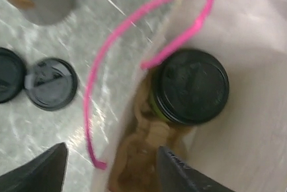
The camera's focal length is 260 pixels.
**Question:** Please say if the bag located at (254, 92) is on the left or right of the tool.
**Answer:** right

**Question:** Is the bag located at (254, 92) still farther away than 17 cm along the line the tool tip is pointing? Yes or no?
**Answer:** no

